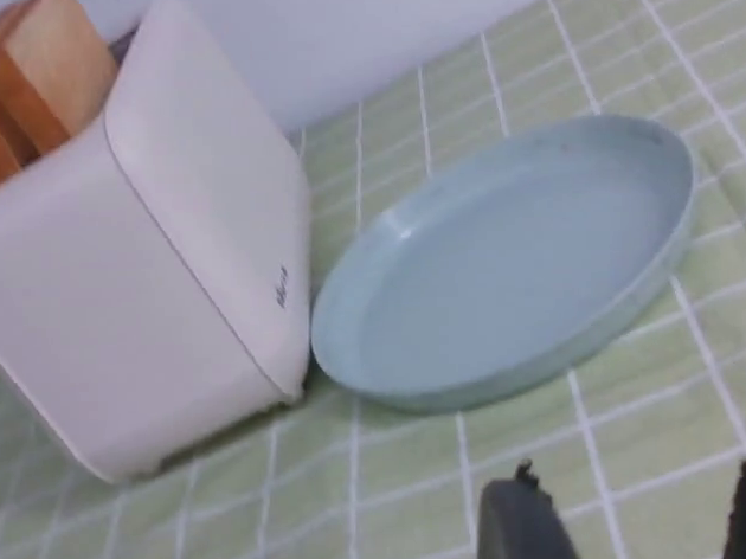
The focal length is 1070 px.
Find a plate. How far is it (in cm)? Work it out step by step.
Position in the image: (501, 274)
Opposite edges: (319, 362), (695, 174)
Size in pixels = √((695 - 319)² + (362 - 174)²) = 420 px
Physical size ≈ 18.4 cm
Depth = focal length · physical size / size in pixels = 1070 · 18.4 / 420 = 46.9 cm
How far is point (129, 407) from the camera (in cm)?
51.0
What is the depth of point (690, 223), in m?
0.44
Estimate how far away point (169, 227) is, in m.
0.47
